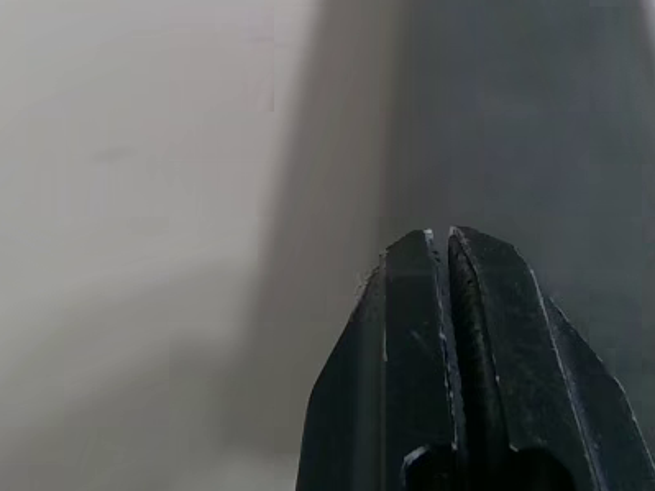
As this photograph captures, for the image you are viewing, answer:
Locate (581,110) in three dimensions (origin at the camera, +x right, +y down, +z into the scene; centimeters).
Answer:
(5.3, -2.8, 12.9)

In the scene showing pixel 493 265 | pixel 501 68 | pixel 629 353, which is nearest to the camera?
pixel 493 265

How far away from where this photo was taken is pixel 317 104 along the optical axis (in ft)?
0.490

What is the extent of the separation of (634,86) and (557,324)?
0.086 meters

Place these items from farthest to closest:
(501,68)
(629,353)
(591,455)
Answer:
(501,68), (629,353), (591,455)

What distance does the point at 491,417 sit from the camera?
0.203 ft

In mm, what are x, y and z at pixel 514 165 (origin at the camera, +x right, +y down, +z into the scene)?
(36, -16, 123)

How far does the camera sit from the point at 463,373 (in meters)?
0.069

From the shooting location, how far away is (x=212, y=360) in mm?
122

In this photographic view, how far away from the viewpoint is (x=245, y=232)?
0.433 ft

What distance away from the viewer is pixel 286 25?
0.509ft

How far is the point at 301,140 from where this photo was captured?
0.473ft

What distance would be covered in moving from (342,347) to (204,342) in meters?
0.058

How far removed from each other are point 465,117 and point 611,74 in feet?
0.120

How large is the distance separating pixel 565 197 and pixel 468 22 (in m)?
0.046

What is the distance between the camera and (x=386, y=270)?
0.079m

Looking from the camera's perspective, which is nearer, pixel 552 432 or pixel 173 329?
pixel 552 432

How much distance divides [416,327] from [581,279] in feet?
0.184

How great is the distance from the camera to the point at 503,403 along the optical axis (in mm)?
61

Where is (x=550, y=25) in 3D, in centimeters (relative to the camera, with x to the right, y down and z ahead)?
(5.0, -4.9, 13.7)

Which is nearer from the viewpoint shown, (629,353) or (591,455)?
(591,455)

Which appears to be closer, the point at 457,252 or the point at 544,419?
the point at 544,419
